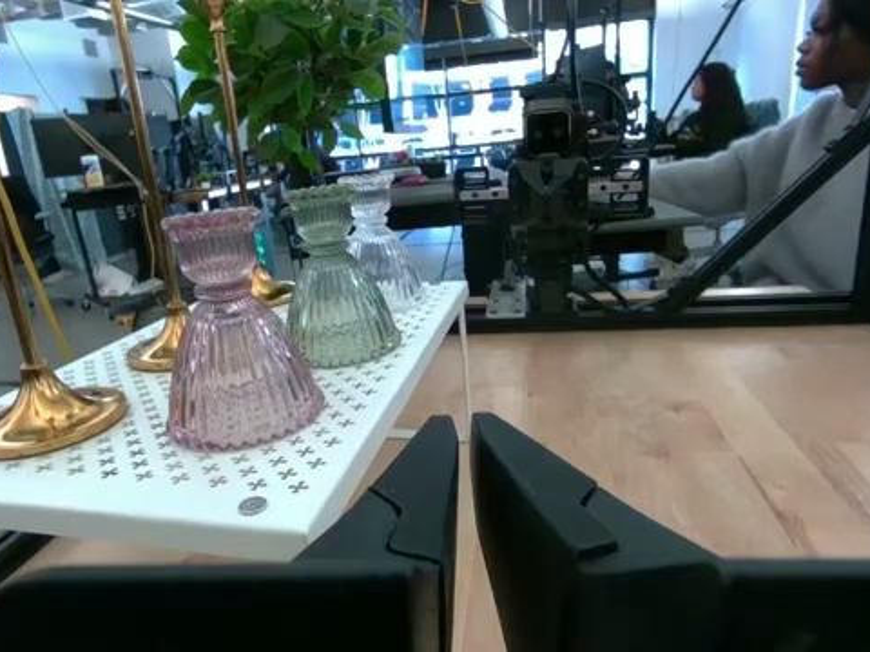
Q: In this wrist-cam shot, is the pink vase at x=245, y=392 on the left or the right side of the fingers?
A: Measured against the claw, the pink vase at x=245, y=392 lies left.
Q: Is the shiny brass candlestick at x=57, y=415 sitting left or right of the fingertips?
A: Measured against the claw, the shiny brass candlestick at x=57, y=415 lies left.
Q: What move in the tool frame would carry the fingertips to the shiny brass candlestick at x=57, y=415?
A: The fingertips will meet the shiny brass candlestick at x=57, y=415 after a gripper-frame move of 16.0 cm left, 6.5 cm down and 12.9 cm forward.
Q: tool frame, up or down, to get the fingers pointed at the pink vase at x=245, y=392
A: In the gripper's frame, the vertical direction toward the pink vase at x=245, y=392 is down.
